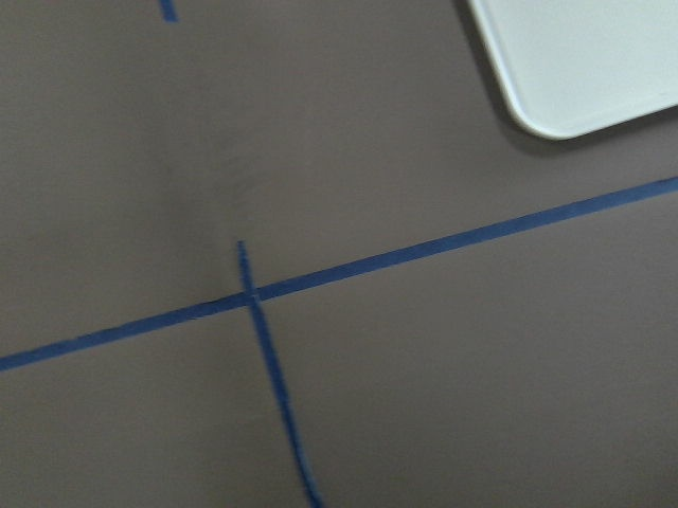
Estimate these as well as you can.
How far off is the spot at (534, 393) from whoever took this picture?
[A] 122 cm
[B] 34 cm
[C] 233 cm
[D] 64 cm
B
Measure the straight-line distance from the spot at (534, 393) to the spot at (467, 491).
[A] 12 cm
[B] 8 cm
B
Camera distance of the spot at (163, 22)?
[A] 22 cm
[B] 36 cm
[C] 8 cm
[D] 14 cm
B
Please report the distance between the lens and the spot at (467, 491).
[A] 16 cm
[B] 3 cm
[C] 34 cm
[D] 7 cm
C
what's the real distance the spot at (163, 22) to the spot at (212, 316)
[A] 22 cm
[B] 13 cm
A
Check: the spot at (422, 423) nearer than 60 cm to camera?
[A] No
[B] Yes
B
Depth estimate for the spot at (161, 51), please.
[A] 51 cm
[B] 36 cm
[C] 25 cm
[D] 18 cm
B
